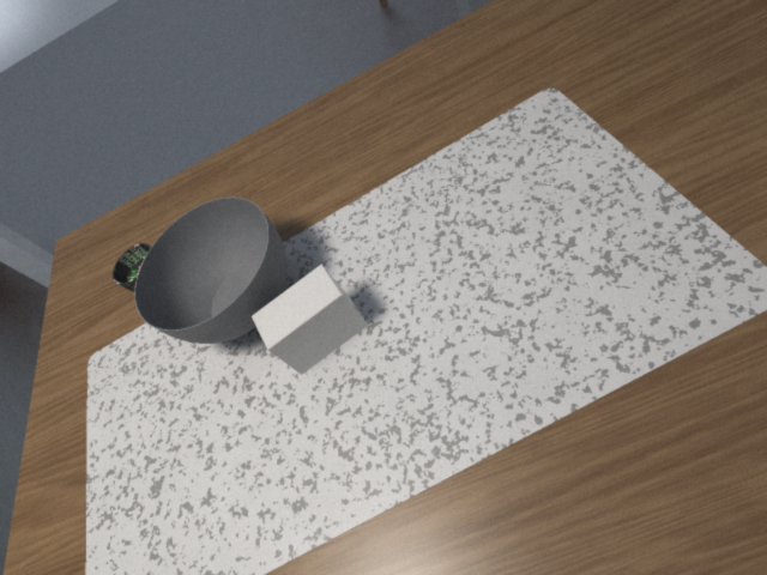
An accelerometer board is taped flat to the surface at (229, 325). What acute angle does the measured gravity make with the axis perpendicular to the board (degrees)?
83 deg

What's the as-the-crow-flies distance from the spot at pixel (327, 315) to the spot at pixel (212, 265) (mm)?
214 mm

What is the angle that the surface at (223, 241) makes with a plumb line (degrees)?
29 deg

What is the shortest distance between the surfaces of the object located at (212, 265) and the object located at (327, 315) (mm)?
7 mm

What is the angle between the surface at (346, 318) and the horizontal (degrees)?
90 deg

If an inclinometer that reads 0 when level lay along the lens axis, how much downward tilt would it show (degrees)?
53 deg

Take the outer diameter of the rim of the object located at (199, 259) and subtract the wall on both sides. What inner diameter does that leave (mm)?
160 mm

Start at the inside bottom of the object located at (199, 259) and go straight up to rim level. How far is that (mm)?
81 mm

